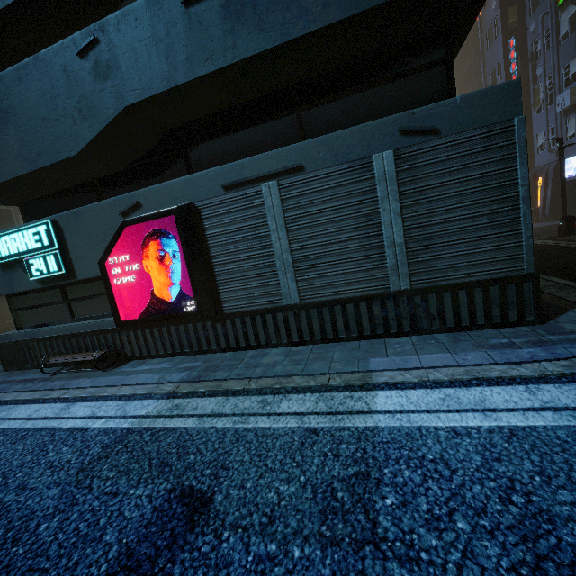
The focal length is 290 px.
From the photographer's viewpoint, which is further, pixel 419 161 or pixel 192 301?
pixel 192 301

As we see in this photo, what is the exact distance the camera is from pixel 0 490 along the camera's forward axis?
9.92 feet

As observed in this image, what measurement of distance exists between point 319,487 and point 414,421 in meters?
1.18

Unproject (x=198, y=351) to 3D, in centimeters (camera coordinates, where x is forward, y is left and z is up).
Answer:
(603, 188, -133)

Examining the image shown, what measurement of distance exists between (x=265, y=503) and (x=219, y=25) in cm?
658

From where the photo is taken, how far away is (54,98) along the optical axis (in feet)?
19.0

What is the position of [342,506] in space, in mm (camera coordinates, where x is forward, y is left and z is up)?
(2119, -401, -1606)

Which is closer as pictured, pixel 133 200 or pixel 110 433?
pixel 110 433

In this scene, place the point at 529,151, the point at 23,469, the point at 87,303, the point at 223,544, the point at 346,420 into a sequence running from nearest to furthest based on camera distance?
the point at 223,544
the point at 346,420
the point at 23,469
the point at 87,303
the point at 529,151

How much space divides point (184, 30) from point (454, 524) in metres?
7.23

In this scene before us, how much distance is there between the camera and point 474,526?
1816mm

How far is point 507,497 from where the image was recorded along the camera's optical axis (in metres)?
1.96

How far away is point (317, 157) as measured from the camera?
475 centimetres

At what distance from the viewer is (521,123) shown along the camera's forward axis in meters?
3.95

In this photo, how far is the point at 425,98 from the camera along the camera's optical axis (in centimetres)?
535

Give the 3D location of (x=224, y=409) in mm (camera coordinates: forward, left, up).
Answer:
(3768, 830, -1595)

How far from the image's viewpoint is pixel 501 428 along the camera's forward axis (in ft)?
8.39

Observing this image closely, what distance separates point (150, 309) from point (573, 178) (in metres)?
25.0

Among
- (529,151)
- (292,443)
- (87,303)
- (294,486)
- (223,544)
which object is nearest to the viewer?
(223,544)

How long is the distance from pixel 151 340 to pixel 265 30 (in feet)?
20.1

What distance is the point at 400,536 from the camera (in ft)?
6.03

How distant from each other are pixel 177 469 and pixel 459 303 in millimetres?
4466

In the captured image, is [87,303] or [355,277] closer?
[355,277]
